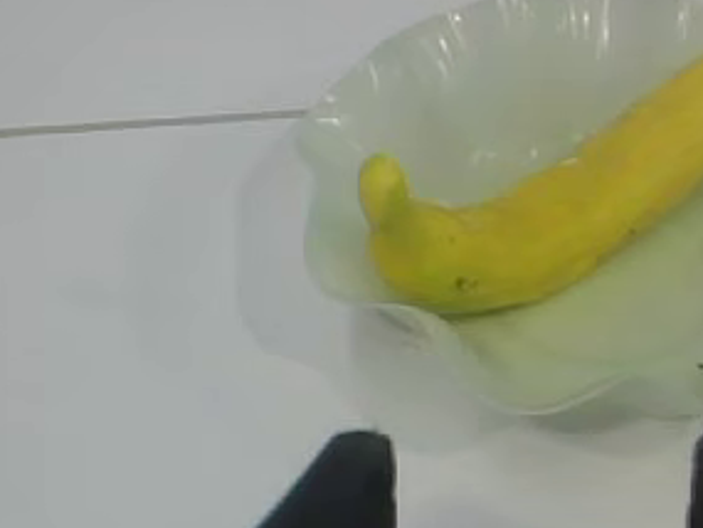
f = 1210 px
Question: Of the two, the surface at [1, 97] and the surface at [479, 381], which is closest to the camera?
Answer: The surface at [479, 381].

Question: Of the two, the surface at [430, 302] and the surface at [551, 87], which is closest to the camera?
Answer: The surface at [430, 302].

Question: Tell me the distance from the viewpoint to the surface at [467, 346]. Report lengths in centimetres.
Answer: 41.0 cm.

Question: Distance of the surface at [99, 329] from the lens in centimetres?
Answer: 44.6 cm.

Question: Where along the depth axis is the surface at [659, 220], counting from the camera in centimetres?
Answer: 45.8 cm.

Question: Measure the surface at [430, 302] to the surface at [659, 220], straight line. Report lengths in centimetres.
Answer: 11.2 cm.

